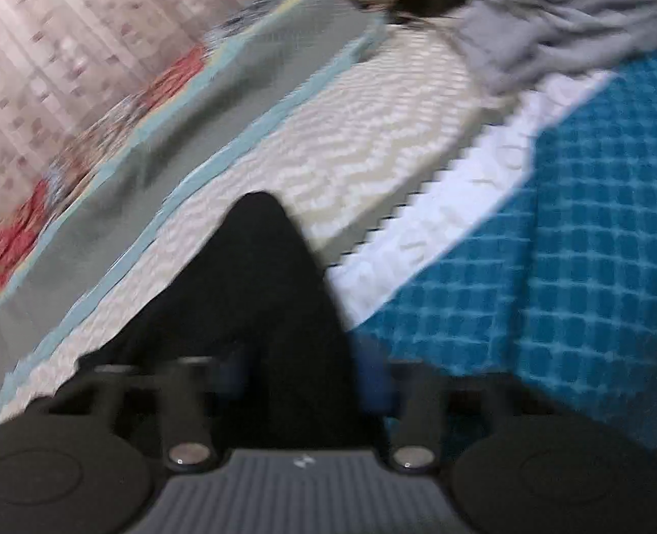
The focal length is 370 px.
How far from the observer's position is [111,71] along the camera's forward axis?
1.073 m

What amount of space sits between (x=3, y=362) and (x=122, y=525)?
967mm

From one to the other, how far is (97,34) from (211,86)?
33.74 inches

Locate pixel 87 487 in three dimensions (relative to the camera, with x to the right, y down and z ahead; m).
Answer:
(-0.035, 0.034, 0.042)

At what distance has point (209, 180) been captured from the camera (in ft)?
1.314

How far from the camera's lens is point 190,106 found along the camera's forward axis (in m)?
0.605

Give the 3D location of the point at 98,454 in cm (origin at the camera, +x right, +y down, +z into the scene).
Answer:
(-3.8, 3.2, 5.0)

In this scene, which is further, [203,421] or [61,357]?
[61,357]

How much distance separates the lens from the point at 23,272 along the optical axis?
0.696 meters

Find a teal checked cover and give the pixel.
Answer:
[590, 233]

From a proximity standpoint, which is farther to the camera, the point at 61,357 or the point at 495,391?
the point at 61,357

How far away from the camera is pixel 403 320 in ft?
0.592

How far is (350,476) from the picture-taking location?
5.4 centimetres

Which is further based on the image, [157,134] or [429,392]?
[157,134]

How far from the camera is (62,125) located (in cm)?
109.4

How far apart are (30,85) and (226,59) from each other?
1.005 metres

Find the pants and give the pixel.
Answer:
[259,284]

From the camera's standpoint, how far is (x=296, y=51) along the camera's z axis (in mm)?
559

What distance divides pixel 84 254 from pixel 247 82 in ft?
1.488
